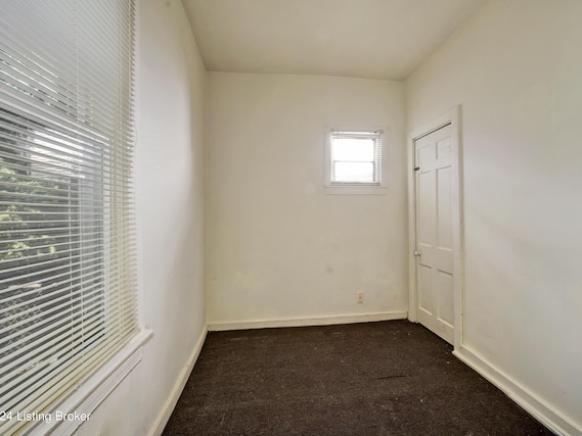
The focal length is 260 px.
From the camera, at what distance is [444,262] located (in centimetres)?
238

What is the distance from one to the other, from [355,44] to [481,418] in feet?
9.84

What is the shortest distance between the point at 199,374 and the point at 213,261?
1081 millimetres

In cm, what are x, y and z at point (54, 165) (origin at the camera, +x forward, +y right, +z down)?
(85, -75, -17)

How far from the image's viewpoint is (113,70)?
1.13 metres

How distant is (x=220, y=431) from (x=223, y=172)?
2.19m

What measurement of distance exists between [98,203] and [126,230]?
0.53ft

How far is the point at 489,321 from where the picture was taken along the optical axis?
6.03 feet

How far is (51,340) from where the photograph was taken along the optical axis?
82 cm

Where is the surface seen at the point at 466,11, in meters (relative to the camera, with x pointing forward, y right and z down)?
(1.93, 1.38, -1.62)

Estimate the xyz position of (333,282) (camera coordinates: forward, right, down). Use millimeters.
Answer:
(2877, 498, 732)

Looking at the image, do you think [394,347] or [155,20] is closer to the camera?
[155,20]

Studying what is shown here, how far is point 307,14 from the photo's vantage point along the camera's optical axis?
200 cm

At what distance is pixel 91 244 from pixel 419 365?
7.78ft

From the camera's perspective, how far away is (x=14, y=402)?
69 cm

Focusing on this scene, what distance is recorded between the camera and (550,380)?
141cm

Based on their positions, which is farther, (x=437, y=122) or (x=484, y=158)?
(x=437, y=122)

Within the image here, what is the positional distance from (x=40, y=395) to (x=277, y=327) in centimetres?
224

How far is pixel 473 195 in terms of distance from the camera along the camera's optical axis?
1.99m

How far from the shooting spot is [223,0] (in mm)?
1887

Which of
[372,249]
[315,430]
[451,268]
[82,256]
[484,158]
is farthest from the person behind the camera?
[372,249]

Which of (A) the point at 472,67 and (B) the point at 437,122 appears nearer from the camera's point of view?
(A) the point at 472,67

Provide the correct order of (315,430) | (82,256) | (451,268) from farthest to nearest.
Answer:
(451,268)
(315,430)
(82,256)
